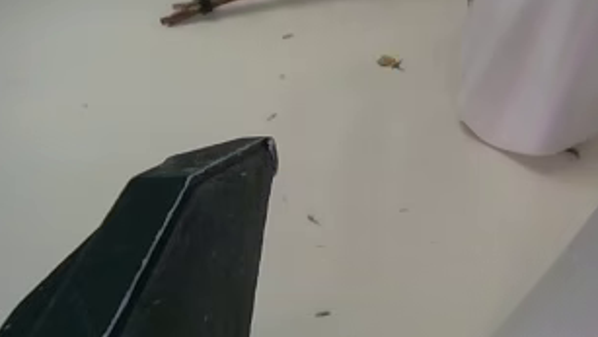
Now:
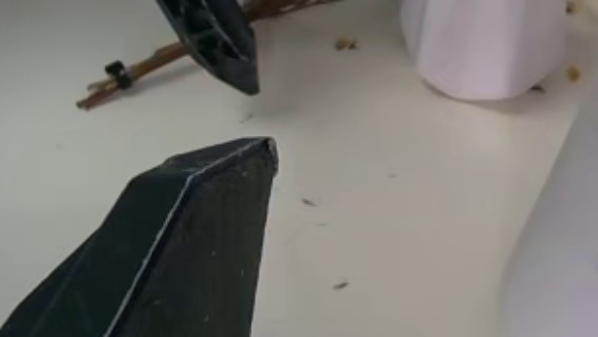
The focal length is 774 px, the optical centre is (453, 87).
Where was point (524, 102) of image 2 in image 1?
[557, 162]
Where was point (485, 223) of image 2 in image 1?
[485, 282]
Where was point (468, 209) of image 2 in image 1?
[471, 264]
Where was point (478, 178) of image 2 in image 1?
[489, 233]
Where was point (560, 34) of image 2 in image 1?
out of view
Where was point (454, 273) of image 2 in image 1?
[440, 329]
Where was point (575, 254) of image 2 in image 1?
out of view
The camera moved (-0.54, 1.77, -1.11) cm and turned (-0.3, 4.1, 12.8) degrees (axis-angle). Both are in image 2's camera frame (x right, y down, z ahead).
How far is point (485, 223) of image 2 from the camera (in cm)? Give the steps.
Same point in image 1: (485, 282)
Lens distortion: small
Without the rotation = (485, 282) rotated by (0.3, -4.1, -12.8) degrees = (472, 272)
Parallax in y = 272 - 223 = 49 px
Pixels from centre = 272 - 87 = 185 px
Depth = (focal length × move down - pixels from centre × move ahead) / parallax = (774 × 1.77 - 185 × (-1.11)) / 49 = (1369.98 - (-205.35)) / 49 = 1575.33 / 49 = 32.1 cm
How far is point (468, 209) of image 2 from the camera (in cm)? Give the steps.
Same point in image 1: (471, 264)
Lens distortion: small
Without the rotation = (471, 264) rotated by (0.3, -4.1, -12.8) degrees = (454, 257)
Parallax in y = 257 - 209 = 48 px
Pixels from centre = 257 - 87 = 170 px
Depth = (focal length × move down - pixels from centre × move ahead) / parallax = (774 × 1.77 - 170 × (-1.11)) / 48 = (1369.98 - (-188.7)) / 48 = 1558.68 / 48 = 32.5 cm
